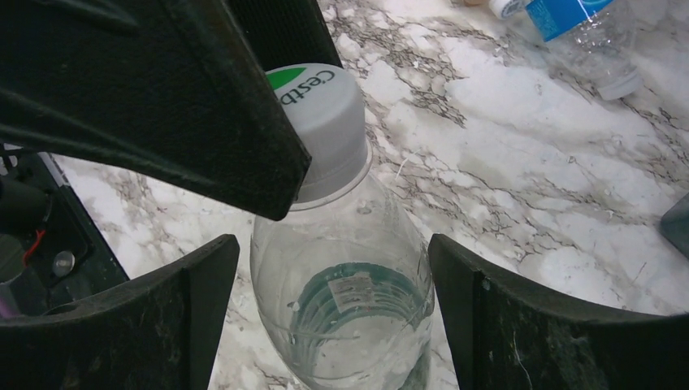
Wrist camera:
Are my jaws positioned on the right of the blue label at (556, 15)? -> no
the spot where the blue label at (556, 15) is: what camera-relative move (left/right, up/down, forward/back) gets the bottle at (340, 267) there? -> 0.181 m to the right, 0.175 m up, 0.204 m forward
